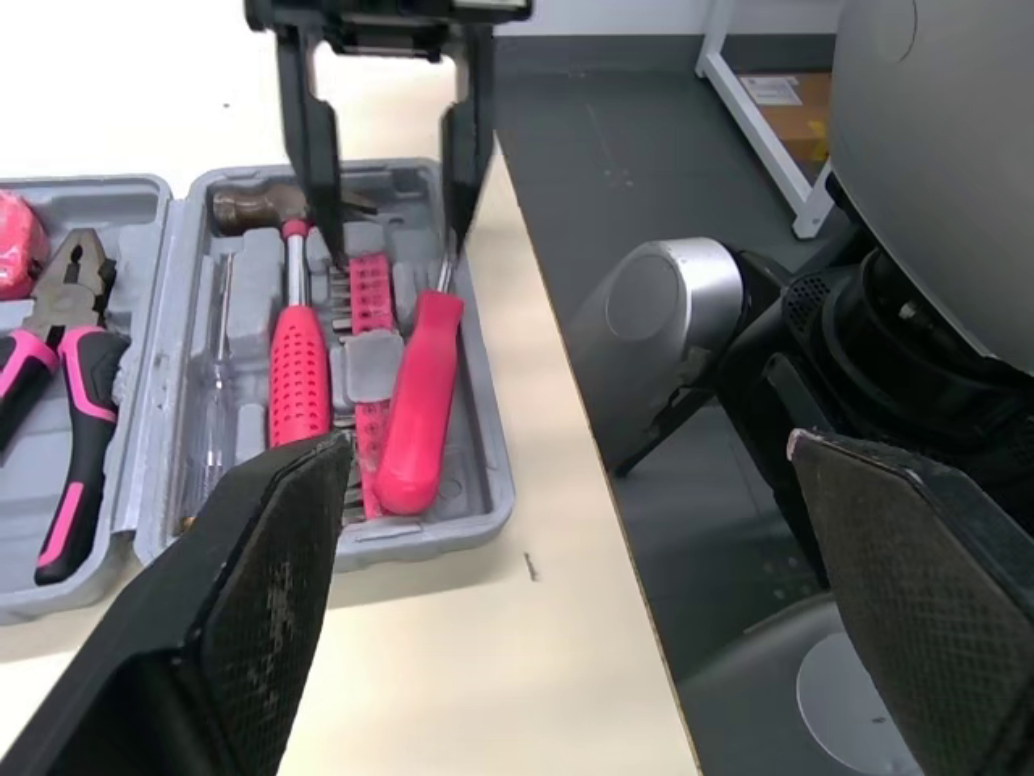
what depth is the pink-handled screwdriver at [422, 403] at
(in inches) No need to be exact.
About 9 in
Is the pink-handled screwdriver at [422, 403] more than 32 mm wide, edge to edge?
No
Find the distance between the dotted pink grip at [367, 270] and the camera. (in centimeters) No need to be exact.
About 27 cm
